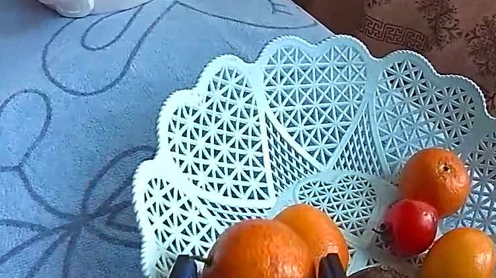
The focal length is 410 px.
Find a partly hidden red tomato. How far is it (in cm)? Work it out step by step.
Position in the image: (410, 222)
Opposite edges: (399, 255), (417, 200)
Span in the image = √((417 − 399)² + (255 − 200)²) = 58 px
Real span ≈ 2.8 cm
Depth = focal length × real span / span in the image = 410 × 2.8 / 58 = 19.8 cm
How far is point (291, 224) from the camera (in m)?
0.166
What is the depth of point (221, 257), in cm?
10.8
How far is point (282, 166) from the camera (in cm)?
22.3
